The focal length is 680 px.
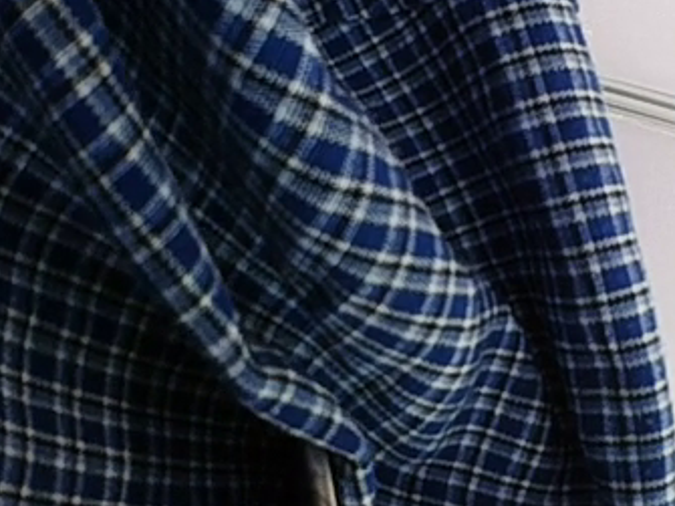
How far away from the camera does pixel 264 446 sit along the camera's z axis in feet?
0.339

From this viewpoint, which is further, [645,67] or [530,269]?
[645,67]

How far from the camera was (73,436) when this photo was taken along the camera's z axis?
0.304 ft

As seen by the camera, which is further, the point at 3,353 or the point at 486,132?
the point at 486,132

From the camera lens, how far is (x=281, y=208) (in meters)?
0.089

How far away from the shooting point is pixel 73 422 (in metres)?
0.093

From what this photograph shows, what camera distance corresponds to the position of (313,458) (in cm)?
9.7

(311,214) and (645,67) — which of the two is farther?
(645,67)

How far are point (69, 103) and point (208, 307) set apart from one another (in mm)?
32

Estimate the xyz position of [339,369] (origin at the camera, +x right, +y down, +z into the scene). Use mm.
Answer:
(0, 17, 98)

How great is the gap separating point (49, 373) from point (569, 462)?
0.276 feet

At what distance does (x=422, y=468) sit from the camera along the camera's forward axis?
107 millimetres

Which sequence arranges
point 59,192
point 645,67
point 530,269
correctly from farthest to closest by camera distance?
point 645,67, point 530,269, point 59,192

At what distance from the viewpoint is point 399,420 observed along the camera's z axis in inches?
4.03

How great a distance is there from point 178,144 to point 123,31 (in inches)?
0.68

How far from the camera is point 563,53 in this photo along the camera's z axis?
0.110 metres

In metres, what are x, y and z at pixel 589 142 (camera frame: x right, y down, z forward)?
(0.042, -0.018, 0.106)

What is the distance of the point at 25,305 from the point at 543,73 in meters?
0.090

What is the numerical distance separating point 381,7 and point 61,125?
6.9cm

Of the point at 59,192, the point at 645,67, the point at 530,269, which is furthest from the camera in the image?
the point at 645,67

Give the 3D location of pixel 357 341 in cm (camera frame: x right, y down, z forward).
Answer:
(0.3, 1.2, 9.5)

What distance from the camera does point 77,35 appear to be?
0.077 m
